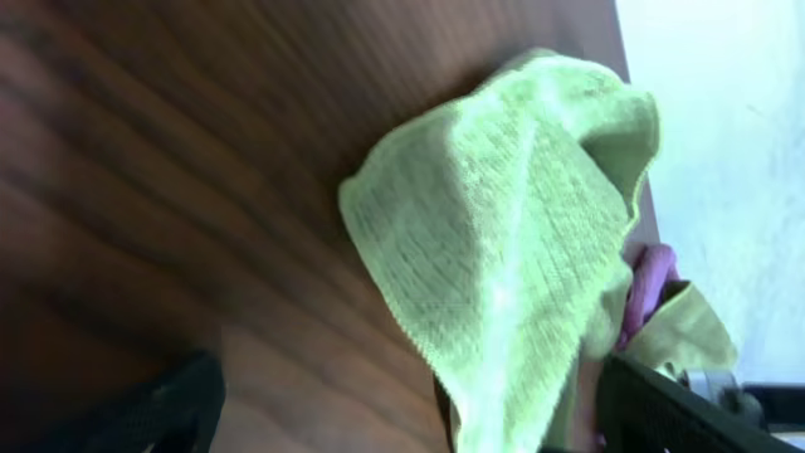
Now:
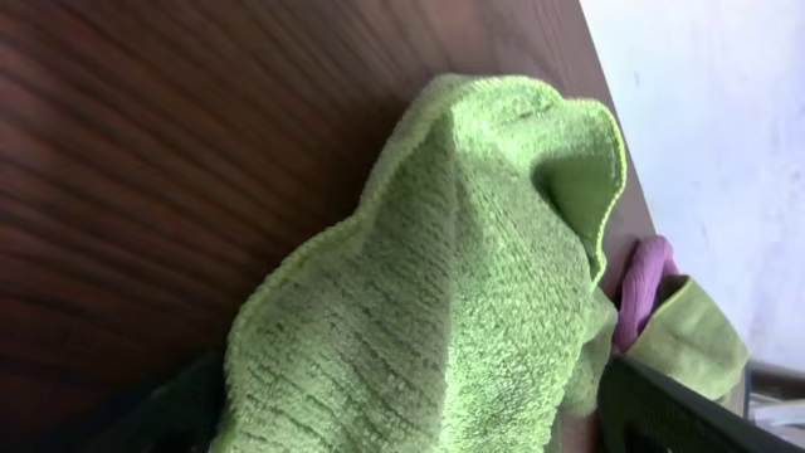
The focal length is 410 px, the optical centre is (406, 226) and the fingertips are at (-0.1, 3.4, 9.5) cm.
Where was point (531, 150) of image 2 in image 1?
[582, 124]
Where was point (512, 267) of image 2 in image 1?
[571, 192]
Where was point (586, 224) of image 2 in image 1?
[624, 182]
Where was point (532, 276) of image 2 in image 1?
[586, 201]
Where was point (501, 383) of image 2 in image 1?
[551, 282]
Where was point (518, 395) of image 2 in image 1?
[564, 291]
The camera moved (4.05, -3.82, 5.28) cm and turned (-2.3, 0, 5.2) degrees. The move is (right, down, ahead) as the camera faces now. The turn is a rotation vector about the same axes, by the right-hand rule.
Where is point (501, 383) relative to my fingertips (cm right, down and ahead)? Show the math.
In image 1: (551, 282)
Lens distortion: small
With the camera's turn undone = (551, 282) rotated by (2.3, 0, -5.2) degrees = (554, 252)
Parallax in y = 252 − 383 = -131 px
Pixels from centre = 252 − 226 = 26 px
Depth = (focal length × move down − pixels from centre × move ahead) ÷ parallax = (410 × (-3.82) − 26 × 5.28) ÷ (-131) = (-1566.2 − 137.28) ÷ (-131) = -1703.48 ÷ (-131) = 13.0 cm
Right of the camera = (x − centre x) × depth ÷ focal length = (501 − 406) × 13.0 ÷ 410 = 3.0 cm
Down from the camera = (y − centre y) × depth ÷ focal length = (383 − 226) × 13.0 ÷ 410 = 5.0 cm
Offset = (right, down, depth) − fingertips = (3.0, 5.0, 13.0) − (-0.1, 3.4, 9.5) = (3.1, 1.6, 3.5) cm
Would the fingertips close on that exact spot? no
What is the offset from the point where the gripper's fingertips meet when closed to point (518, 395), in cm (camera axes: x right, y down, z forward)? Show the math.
In image 1: (564, 291)
Lens distortion: small
With the camera's turn undone = (564, 291) rotated by (2.3, 0, -5.2) degrees = (568, 260)
Parallax in y = 260 − 395 = -135 px
Pixels from centre = 260 − 226 = 34 px
Depth = (focal length × move down − pixels from centre × move ahead) ÷ parallax = (410 × (-3.82) − 34 × 5.28) ÷ (-135) = (-1566.2 − 179.52) ÷ (-135) = -1745.72 ÷ (-135) = 12.9 cm
Right of the camera = (x − centre x) × depth ÷ focal length = (518 − 406) × 12.9 ÷ 410 = 3.5 cm
Down from the camera = (y − centre y) × depth ÷ focal length = (395 − 226) × 12.9 ÷ 410 = 5.3 cm
Offset = (right, down, depth) − fingertips = (3.5, 5.3, 12.9) − (-0.1, 3.4, 9.5) = (3.6, 1.9, 3.4) cm
Would the fingertips close on that exact spot? no
